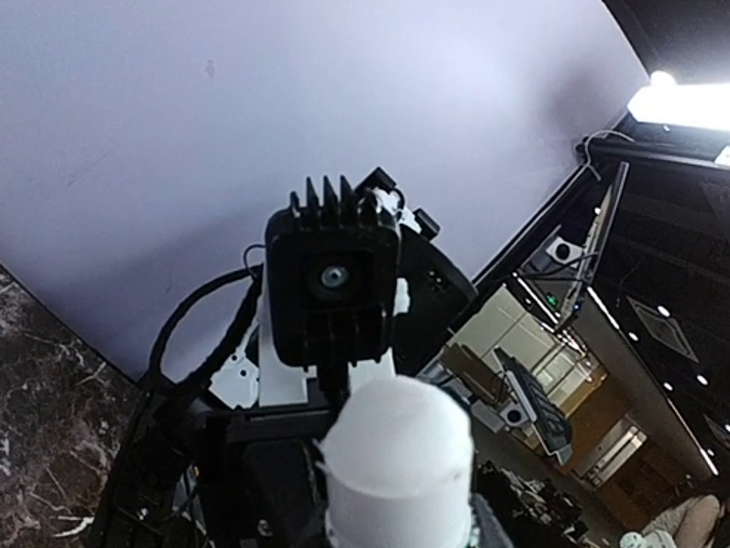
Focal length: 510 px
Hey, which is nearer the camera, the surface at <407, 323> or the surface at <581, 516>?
surface at <407, 323>
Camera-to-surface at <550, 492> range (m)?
3.50
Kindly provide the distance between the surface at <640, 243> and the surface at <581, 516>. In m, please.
2.40
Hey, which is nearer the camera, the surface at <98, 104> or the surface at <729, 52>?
surface at <98, 104>
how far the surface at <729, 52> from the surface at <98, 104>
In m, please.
2.53
